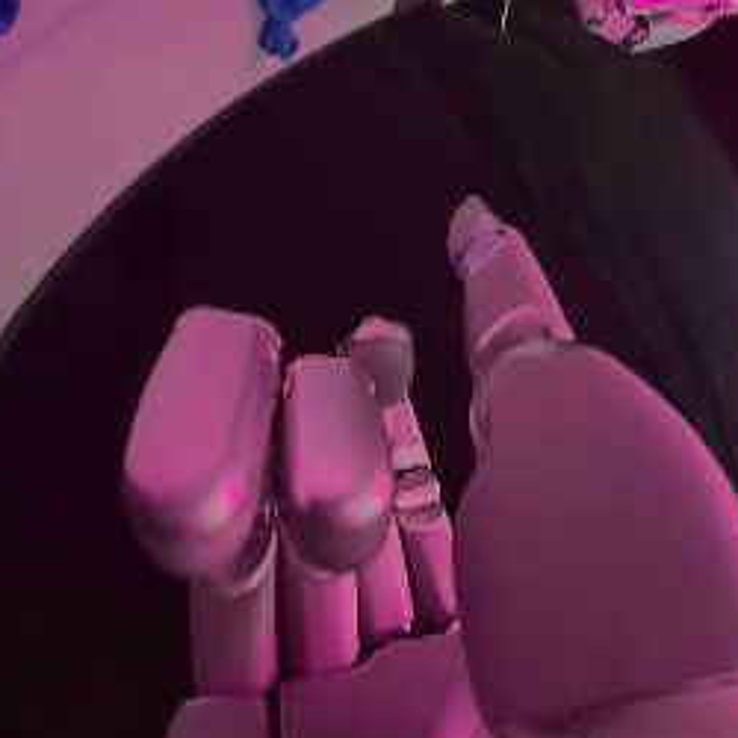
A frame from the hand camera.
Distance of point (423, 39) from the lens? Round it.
0.81 m

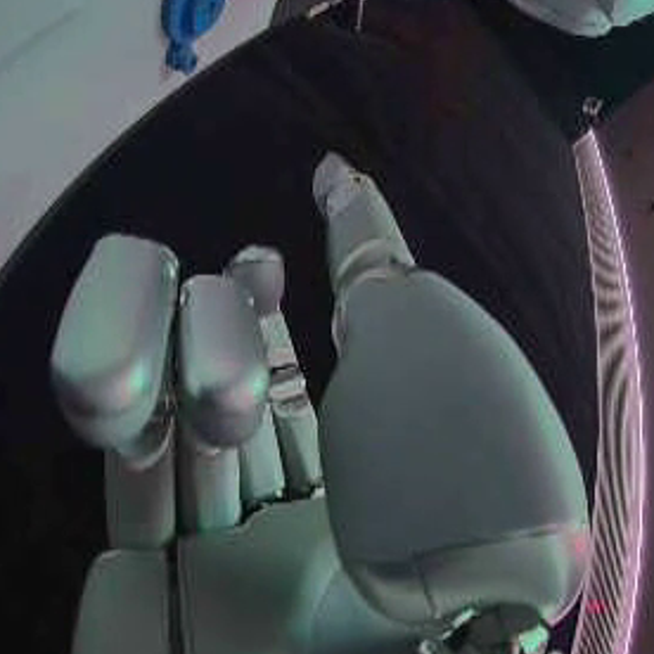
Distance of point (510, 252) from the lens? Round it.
1.03 m

